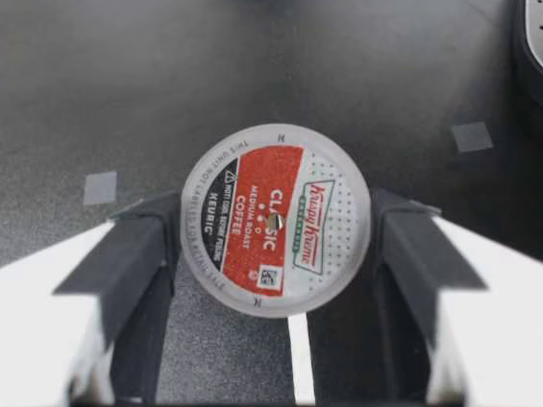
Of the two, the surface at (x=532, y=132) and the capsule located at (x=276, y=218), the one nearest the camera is the capsule located at (x=276, y=218).
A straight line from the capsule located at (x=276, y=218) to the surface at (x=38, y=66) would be 34.5 cm long.
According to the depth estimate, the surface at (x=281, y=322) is 29.6 cm from the camera.
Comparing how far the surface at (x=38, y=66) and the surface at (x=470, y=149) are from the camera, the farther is the surface at (x=38, y=66).
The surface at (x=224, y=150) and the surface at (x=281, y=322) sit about 18.5 cm from each other.
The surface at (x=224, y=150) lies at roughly 12.5 cm from the camera.
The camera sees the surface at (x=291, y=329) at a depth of 29.4 cm.
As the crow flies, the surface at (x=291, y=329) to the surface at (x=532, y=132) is 17.5 cm.
